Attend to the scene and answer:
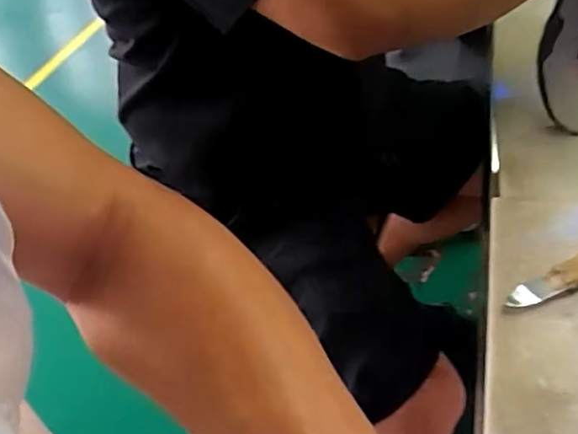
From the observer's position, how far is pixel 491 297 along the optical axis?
20.35 inches

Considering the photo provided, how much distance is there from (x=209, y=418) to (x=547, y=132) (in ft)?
1.790

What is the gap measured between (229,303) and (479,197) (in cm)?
79.0

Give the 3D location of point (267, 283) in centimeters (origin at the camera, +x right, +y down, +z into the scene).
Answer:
(-1.1, 3.5, 33.3)

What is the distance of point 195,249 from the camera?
323 millimetres

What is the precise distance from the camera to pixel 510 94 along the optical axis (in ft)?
2.457

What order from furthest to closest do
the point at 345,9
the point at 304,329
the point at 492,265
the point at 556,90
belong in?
the point at 556,90 → the point at 492,265 → the point at 345,9 → the point at 304,329

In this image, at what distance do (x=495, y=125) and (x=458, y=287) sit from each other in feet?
2.827

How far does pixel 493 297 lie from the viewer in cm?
51.7

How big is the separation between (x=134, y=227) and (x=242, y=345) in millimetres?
82

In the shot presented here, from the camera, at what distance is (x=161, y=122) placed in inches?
28.83

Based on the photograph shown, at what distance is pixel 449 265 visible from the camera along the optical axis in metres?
1.564

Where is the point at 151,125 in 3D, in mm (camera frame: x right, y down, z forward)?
(-157, -105, 732)

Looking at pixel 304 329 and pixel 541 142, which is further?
pixel 541 142

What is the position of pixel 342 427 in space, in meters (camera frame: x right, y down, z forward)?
(0.024, 0.094, 0.283)

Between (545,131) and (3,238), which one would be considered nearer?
(3,238)

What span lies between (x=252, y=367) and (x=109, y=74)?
245.3 cm

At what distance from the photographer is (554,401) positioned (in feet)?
1.449

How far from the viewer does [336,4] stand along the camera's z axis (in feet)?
1.337

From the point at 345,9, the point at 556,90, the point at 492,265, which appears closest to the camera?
the point at 345,9

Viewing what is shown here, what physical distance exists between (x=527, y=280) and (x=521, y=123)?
0.844 ft

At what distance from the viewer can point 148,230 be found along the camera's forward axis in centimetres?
32.3
